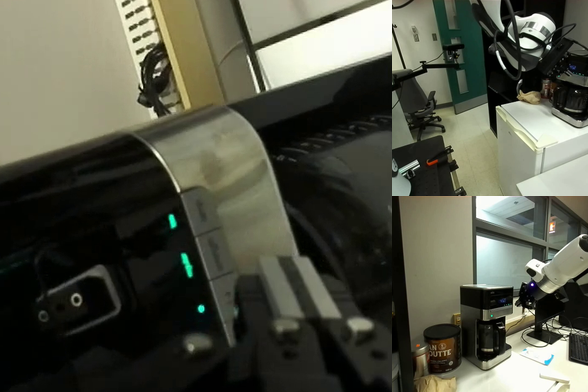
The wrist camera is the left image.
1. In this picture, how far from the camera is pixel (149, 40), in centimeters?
It's roughly 64.8 centimeters from the lens.
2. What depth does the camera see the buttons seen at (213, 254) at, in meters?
Depth: 0.209 meters.
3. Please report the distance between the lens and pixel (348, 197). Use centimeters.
Pixel (348, 197) sits about 30.4 centimeters away.
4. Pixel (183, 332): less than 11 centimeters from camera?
nope
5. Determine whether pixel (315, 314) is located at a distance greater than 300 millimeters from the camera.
nope
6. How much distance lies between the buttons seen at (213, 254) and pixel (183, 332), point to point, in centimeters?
Approximately 2.8 centimeters.
